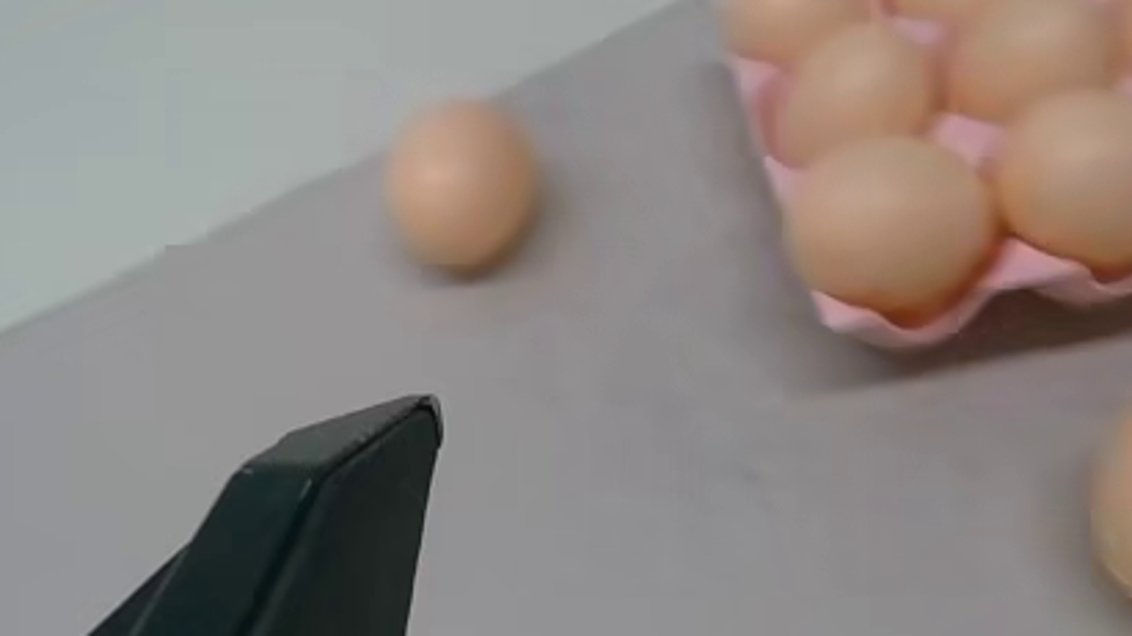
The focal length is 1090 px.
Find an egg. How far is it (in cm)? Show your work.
Position in the image: (464, 172)
Edges: (462, 103), (462, 271)
Apparent size = 271 - 103 = 168 px
True size ≈ 4.3 cm
Depth = focal length * true size / apparent size = 1090 * 4.3 / 168 = 27.9 cm
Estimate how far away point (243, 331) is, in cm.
27.7
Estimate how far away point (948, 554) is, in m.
0.22
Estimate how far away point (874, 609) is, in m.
0.21
